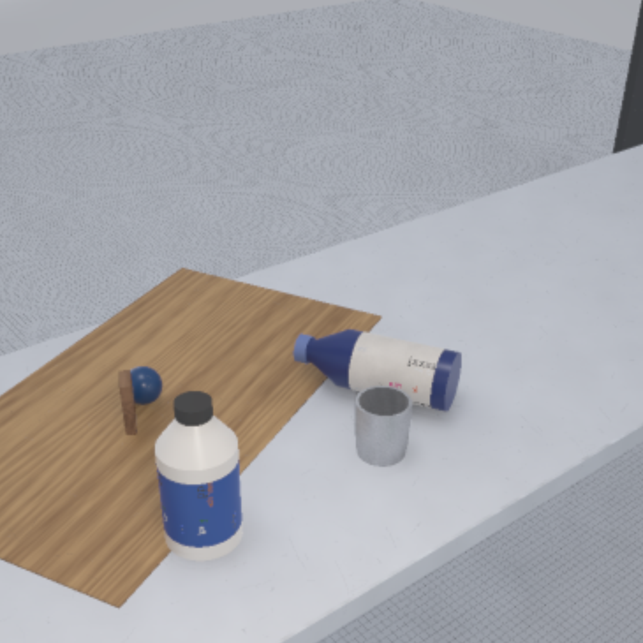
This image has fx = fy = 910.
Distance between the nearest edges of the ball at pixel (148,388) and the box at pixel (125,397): 9 mm
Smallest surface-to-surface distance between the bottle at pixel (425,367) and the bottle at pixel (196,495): 204 mm
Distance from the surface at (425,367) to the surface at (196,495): 295 mm
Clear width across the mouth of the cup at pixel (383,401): 47 mm
